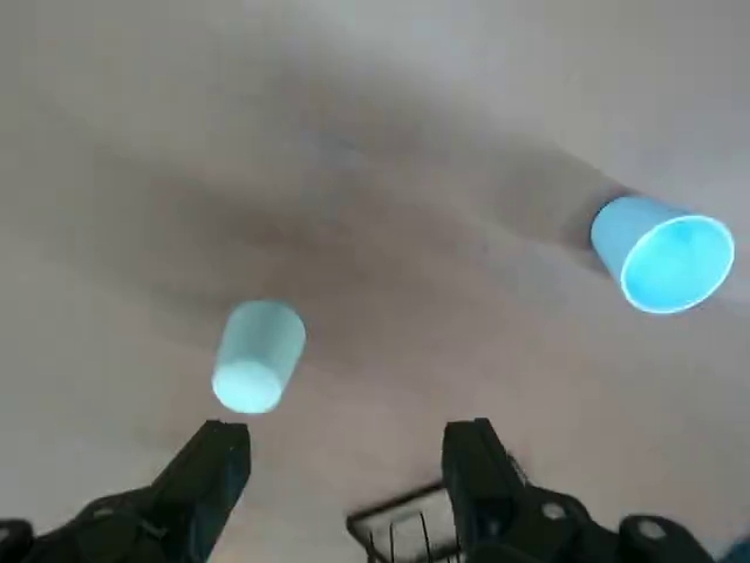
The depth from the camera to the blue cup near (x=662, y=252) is 37.9 cm.
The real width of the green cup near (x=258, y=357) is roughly 6.7 cm.
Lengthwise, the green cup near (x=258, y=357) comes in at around 10.6 cm.
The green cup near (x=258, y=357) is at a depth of 36.7 cm.
